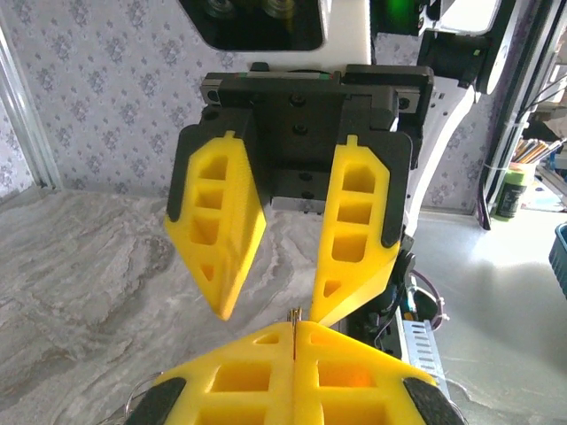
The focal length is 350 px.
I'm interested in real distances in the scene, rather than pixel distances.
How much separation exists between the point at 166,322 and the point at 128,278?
0.12 meters

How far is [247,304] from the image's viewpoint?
516 mm

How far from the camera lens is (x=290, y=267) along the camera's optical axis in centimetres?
58.8

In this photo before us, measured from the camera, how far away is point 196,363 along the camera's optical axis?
69 millimetres

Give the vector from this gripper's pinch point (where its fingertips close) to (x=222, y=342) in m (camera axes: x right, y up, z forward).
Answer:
(-0.087, -0.136, 0.365)

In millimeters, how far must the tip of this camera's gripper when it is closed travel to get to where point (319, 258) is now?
31

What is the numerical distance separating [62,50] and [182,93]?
0.847ft

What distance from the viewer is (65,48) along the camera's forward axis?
2.316 feet

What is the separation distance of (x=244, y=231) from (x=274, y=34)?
0.235 feet

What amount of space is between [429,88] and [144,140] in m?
0.77

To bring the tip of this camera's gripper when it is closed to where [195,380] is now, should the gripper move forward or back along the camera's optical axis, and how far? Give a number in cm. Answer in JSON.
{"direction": "back", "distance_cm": 3.0}

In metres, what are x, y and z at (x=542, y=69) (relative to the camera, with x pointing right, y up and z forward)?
(0.428, 0.241, 0.577)

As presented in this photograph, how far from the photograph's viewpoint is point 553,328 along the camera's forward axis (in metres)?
0.49

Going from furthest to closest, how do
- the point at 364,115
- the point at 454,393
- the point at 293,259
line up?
the point at 293,259 → the point at 454,393 → the point at 364,115

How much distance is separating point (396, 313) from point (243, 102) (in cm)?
45.4

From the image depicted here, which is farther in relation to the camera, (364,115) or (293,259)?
(293,259)

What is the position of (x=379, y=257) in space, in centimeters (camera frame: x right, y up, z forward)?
(3.0, -1.4, 11.2)

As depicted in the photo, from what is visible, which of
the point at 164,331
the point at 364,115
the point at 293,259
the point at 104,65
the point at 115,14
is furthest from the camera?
the point at 104,65

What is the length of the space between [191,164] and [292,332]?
76 mm

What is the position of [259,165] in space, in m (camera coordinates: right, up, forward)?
(-0.013, 0.021, 0.154)

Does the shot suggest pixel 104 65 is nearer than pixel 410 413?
No

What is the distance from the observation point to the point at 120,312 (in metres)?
0.49

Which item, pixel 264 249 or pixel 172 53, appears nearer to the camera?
pixel 264 249

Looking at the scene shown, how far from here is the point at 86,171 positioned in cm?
85.5

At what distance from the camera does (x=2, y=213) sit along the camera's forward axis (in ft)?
2.29

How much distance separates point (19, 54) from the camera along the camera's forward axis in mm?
723

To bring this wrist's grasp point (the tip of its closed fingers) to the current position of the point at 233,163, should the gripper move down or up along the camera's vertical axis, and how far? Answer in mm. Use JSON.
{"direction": "up", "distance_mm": 53}
